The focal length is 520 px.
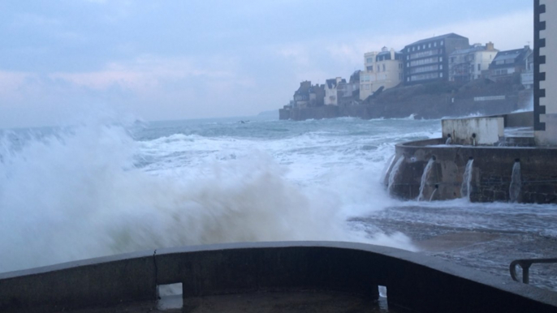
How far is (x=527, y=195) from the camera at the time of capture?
39.2ft

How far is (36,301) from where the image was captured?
3660 mm

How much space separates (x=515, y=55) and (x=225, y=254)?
76.1 meters

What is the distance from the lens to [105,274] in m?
3.83

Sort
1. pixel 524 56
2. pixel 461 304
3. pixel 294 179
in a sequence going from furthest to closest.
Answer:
pixel 524 56 > pixel 294 179 > pixel 461 304

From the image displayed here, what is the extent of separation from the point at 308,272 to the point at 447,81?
79923 millimetres

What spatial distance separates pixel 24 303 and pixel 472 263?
548cm

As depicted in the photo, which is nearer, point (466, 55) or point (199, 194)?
point (199, 194)

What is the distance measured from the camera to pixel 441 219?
10750 mm

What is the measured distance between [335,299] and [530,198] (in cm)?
961

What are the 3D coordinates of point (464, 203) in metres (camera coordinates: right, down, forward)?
(4.53, 1.14, 12.63)

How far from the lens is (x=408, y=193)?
45.3 feet

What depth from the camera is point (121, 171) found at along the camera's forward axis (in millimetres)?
7477

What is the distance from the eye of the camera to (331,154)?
24.6 meters

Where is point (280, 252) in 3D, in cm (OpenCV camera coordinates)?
(2, 76, 407)

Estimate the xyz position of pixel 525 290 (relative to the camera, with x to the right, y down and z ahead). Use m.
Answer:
(1.39, 0.75, 2.90)

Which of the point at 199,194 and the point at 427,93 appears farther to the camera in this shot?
the point at 427,93

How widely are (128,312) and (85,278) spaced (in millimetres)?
405

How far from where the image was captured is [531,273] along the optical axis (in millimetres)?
6289

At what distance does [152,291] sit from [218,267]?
527 millimetres

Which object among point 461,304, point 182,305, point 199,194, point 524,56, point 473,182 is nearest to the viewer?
point 461,304

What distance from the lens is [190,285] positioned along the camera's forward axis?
4.03m

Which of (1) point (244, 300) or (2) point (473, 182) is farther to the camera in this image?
(2) point (473, 182)
